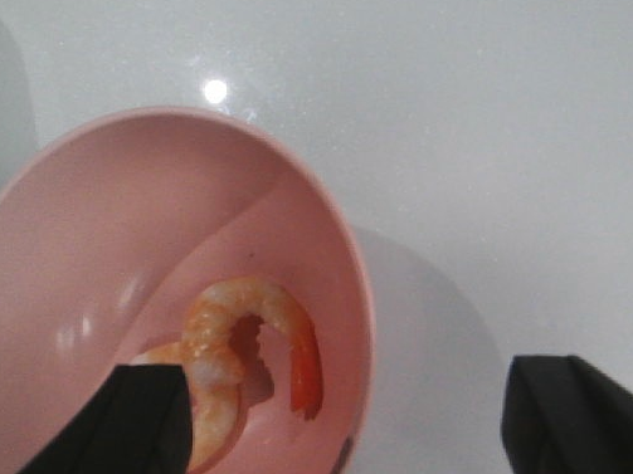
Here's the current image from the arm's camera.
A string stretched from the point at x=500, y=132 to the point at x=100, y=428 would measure 17.0 cm.
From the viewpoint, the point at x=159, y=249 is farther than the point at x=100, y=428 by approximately 13.6 cm.
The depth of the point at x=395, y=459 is 20.8 cm.
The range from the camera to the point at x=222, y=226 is 21.1 cm.
